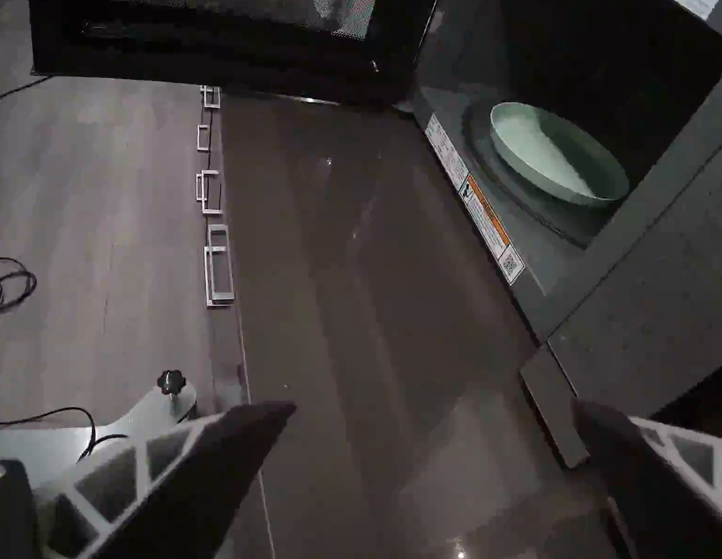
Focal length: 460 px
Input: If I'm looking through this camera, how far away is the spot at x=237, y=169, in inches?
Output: Close to 17.5 in.
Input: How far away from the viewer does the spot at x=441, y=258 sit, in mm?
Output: Around 433 mm.
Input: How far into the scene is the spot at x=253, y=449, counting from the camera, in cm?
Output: It's roughly 10.3 cm from the lens.
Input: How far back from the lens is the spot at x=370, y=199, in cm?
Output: Around 46.7 cm.
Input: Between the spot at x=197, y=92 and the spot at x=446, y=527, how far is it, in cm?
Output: Straight line: 219.9 cm.
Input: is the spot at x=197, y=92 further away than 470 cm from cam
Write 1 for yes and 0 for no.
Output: 0
